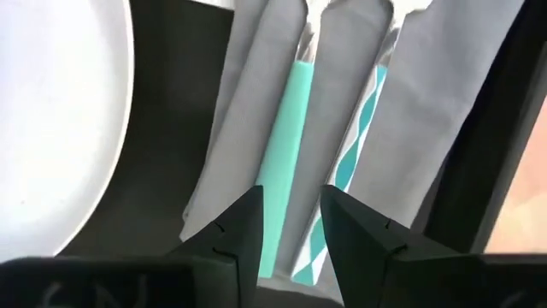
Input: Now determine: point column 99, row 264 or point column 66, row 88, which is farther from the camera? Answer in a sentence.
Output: For point column 99, row 264 versus point column 66, row 88, the deeper object is point column 66, row 88.
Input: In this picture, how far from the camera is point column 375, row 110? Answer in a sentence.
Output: The depth of point column 375, row 110 is 0.141 meters.
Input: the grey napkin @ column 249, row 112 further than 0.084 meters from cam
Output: yes
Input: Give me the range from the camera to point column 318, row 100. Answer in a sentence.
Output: The depth at point column 318, row 100 is 0.139 meters.
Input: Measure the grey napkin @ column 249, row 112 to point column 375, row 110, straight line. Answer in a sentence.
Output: In the real scene, the grey napkin @ column 249, row 112 and point column 375, row 110 are separated by 0.064 meters, point to point.
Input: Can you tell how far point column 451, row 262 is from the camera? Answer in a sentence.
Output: Along the camera's viewing axis, point column 451, row 262 is 0.040 meters out.
